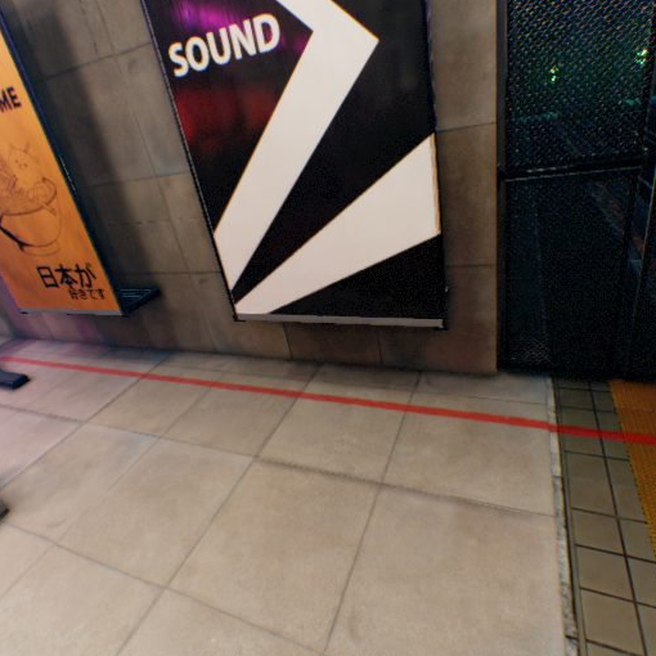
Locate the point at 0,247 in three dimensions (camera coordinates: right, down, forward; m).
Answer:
(-5.38, -1.34, 6.66)

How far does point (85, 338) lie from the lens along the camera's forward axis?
8.58 meters

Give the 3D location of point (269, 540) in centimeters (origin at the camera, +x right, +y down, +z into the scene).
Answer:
(-53, 193, 384)

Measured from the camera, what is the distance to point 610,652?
9.04 feet

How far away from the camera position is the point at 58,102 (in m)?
5.83

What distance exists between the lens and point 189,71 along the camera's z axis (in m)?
3.96

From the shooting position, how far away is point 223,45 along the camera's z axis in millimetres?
3713

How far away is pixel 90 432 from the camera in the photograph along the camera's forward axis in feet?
19.0

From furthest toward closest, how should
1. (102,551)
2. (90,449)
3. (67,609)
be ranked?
(90,449)
(102,551)
(67,609)

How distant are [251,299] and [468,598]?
3.67 m

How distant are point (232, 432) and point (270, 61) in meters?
4.14

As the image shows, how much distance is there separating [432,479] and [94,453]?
4.24 m

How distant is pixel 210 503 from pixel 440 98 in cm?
473

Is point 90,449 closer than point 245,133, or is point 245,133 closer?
point 245,133

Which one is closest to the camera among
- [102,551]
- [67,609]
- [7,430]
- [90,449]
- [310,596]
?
[310,596]

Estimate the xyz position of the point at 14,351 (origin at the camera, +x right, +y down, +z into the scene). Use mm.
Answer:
(-6784, 495, 8882)

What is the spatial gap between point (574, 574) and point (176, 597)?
315 centimetres

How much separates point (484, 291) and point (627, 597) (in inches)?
117

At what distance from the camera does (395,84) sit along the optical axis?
334 cm

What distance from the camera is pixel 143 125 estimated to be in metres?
5.48

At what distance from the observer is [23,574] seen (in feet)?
13.1

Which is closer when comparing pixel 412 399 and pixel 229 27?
pixel 229 27
